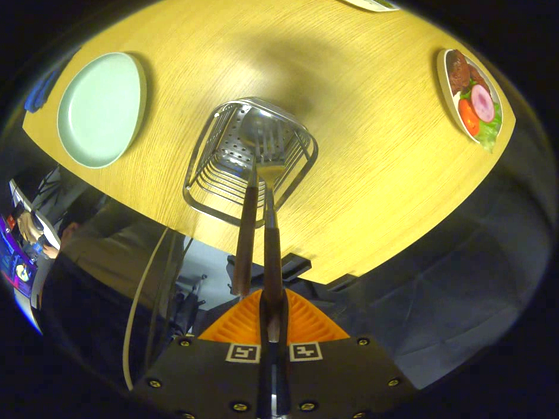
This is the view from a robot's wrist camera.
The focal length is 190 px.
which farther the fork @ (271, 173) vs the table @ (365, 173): The table.
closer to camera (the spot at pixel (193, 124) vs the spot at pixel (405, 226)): The spot at pixel (193, 124).
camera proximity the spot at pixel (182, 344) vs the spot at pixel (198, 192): The spot at pixel (182, 344).
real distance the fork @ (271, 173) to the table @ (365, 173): 13 cm.
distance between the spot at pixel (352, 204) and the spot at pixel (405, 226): 13 cm.
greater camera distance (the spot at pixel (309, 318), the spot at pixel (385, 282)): The spot at pixel (385, 282).
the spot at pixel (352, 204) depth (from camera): 26 cm.
